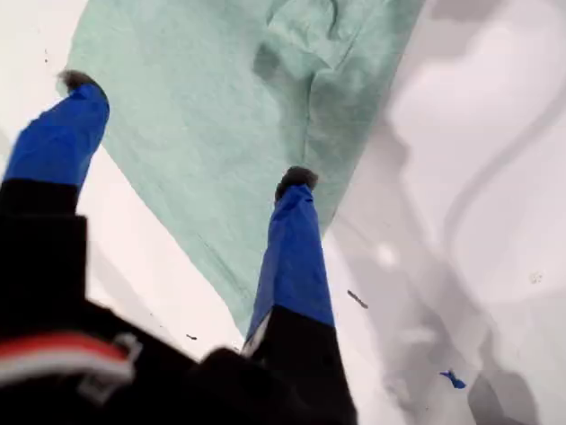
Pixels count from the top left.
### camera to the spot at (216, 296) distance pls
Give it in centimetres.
32.8cm

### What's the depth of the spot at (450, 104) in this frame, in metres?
0.219m

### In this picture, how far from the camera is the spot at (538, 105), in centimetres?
20.4cm

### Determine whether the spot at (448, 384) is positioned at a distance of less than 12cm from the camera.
no

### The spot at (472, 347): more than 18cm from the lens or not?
yes

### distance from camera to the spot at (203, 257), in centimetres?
32.0cm

